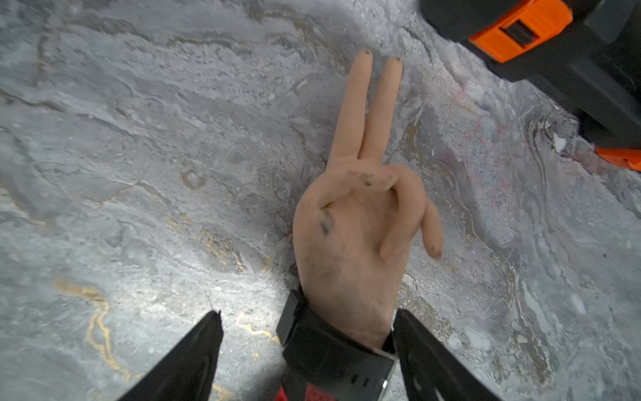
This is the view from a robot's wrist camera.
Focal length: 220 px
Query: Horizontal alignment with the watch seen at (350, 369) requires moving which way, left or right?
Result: Right
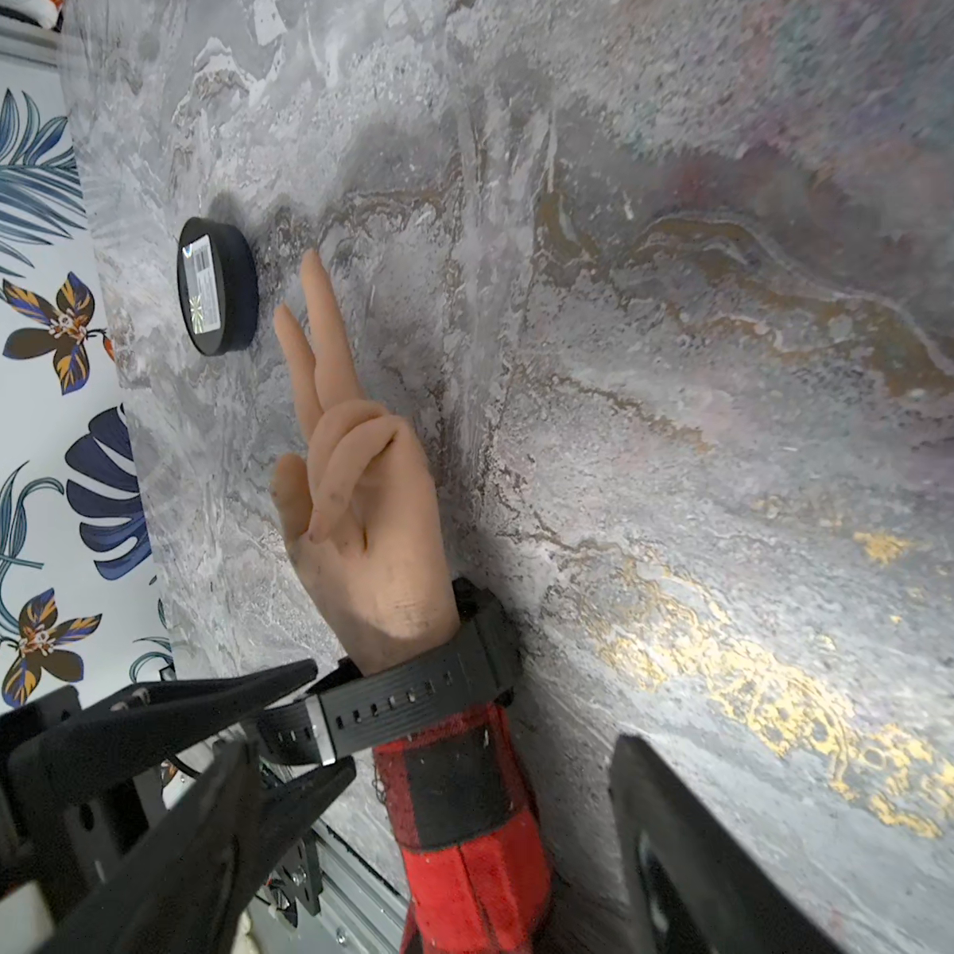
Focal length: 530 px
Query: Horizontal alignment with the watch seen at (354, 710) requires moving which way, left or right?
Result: Left
